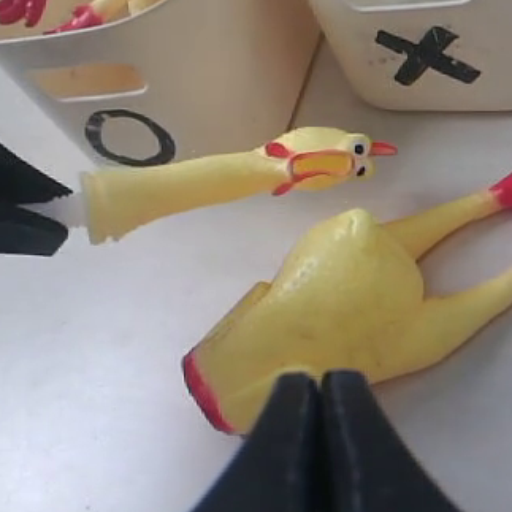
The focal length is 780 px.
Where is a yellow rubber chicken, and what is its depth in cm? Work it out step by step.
Location: (344, 305)
Edge pixels: (367, 212), (423, 368)
Span in pixels = √((423 - 367)² + (368 - 212)²) = 166 px
True span ≈ 7.9 cm
Distance from the camera = focal length · true span / span in pixels = 780 · 7.9 / 166 = 37.1 cm
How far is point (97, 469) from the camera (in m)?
0.421
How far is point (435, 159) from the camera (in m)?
0.475
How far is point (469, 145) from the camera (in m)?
0.472
